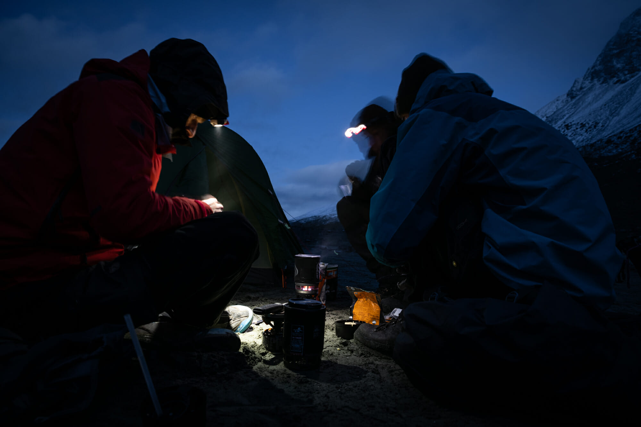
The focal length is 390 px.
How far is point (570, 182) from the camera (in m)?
0.85
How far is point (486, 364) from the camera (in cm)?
74.8
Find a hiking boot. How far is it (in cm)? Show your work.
Position in the image: (186, 337)
Endpoints: (127, 333), (239, 341)
Apparent size = sqrt((239 - 127)^2 + (341 - 333)^2) = 112 px
True size: about 31.6 cm
Distance = focal length * true size / apparent size = 390 * 31.6 / 112 = 110.0 cm
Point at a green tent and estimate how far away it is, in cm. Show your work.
Position in the image: (235, 192)
Endpoints: (191, 139), (293, 279)
Apparent size = sqrt((293 - 191)^2 + (279 - 139)^2) = 173 px
True size: about 100.9 cm
Distance = focal length * true size / apparent size = 390 * 100.9 / 173 = 227.5 cm
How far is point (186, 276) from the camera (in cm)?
97.2
